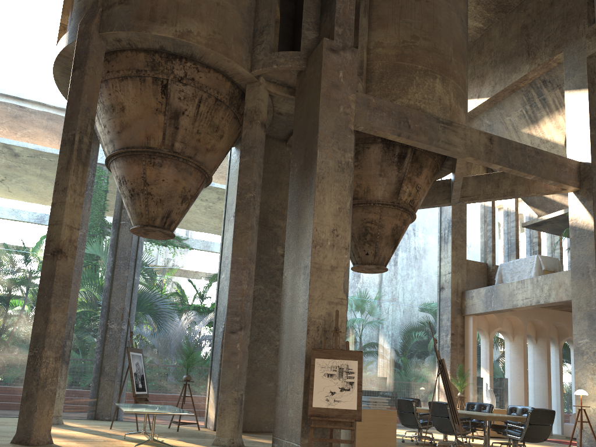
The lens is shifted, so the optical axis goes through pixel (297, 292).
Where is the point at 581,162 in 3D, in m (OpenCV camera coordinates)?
(6.35, -2.91, 11.45)

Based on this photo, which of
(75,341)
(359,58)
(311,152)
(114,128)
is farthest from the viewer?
(75,341)

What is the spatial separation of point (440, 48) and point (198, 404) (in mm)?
33418

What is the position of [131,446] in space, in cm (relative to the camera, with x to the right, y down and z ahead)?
(-244, 225, 749)

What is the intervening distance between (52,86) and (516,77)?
2082 cm

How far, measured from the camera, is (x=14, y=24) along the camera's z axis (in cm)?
2348

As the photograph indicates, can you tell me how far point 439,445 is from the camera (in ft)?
33.9

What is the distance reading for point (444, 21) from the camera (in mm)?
10593

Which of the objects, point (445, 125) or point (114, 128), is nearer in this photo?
point (114, 128)

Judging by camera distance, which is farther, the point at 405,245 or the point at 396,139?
the point at 405,245

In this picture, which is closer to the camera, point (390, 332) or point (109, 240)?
point (109, 240)

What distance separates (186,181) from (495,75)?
32.8 feet

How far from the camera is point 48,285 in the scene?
736cm

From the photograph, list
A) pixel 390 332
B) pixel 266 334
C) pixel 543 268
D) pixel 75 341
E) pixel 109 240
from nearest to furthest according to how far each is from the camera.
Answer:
1. pixel 266 334
2. pixel 543 268
3. pixel 75 341
4. pixel 109 240
5. pixel 390 332

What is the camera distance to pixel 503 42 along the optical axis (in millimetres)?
14298

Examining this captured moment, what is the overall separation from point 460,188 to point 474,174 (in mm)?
4916

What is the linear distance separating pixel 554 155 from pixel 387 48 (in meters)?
4.39

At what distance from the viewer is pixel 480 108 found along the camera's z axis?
15.1 metres

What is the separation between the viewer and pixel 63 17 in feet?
30.4

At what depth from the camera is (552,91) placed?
1334 centimetres

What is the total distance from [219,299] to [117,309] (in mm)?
2356

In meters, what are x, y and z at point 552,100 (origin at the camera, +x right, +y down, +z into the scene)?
(6.70, -5.05, 13.47)

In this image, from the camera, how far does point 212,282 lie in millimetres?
47175
